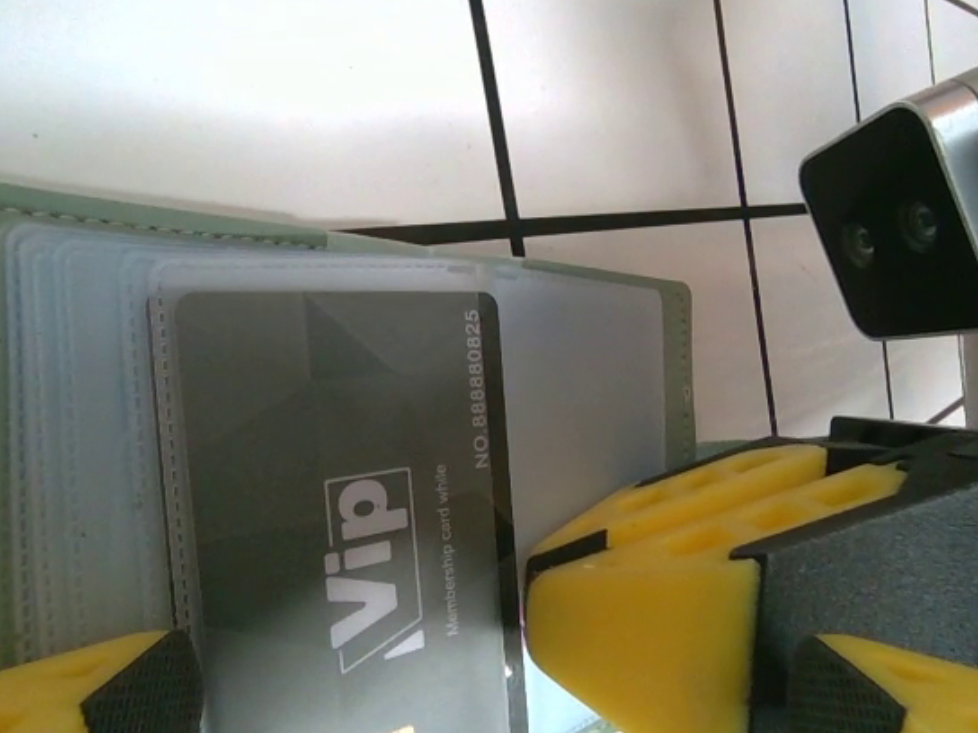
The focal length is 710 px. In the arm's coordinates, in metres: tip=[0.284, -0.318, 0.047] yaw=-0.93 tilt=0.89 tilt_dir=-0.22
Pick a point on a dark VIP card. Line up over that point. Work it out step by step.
Dark VIP card: at (346, 568)
Spot straight below the gripper: (371, 628)
Gap right in the image ≈ -0.005 m
Gap up in the image ≈ 0.010 m
Image right, in the arm's axes = (cos(yaw), sin(yaw)) = (cos(-0.93), sin(-0.93)) = (0.598, -0.802)
Image up, in the arm's axes = (-sin(yaw), cos(yaw)) = (0.802, 0.598)
Move = gap right × image right + gap up × image up = -0.005 × (0.598, -0.802) + 0.010 × (0.802, 0.598) = (0.005, 0.010) m
Target = tip + move = (0.284, -0.318) + (0.005, 0.010) = (0.289, -0.308) m
Distance to move = √(0.005² + 0.010²) = 0.011 m
Lined up before the move (within 0.02 m)? 0.011 < 0.02, so yes
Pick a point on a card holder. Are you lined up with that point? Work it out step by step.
Card holder: at (613, 387)
Spot straight below the gripper: (371, 628)
Gap right in the image ≈ 0.063 m
Gap up in the image ≈ 0.043 m
Image right, in the arm's axes = (cos(yaw), sin(yaw)) = (cos(-0.93), sin(-0.93)) = (0.598, -0.802)
Image up, in the arm's axes = (-sin(yaw), cos(yaw)) = (0.802, 0.598)
Move = gap right × image right + gap up × image up = 0.063 × (0.598, -0.802) + 0.043 × (0.802, 0.598) = (0.072, -0.025) m
Target = tip + move = (0.284, -0.318) + (0.072, -0.025) = (0.356, -0.343) m
Distance to move = √(0.072² + (-0.025)²) = 0.076 m
Lined up (within 0.02 m)? 0.076 ≥ 0.02, so no
